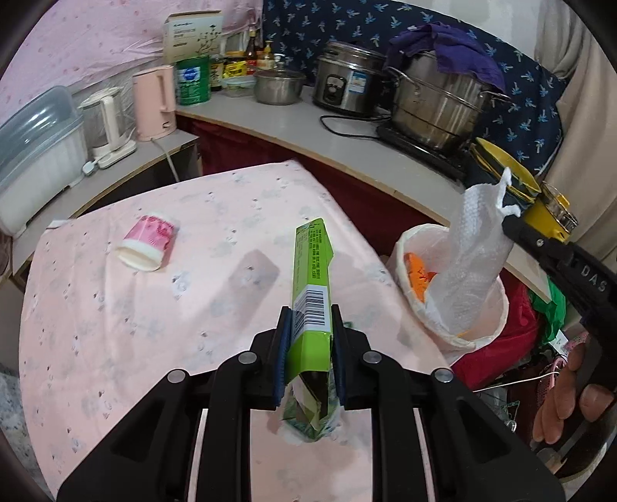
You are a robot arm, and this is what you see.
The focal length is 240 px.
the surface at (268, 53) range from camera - 79 cm.
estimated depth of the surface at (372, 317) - 29 cm.
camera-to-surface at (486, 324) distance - 34 cm.
